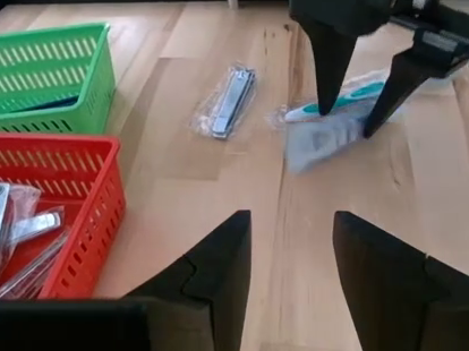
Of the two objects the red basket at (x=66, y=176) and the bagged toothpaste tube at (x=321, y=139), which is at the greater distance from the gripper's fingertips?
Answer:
red basket
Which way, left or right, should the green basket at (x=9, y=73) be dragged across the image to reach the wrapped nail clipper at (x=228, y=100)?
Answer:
right
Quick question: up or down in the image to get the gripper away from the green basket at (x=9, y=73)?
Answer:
down
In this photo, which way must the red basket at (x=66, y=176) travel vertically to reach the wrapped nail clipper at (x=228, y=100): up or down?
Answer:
up
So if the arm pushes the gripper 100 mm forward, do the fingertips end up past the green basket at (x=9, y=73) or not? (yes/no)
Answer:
no
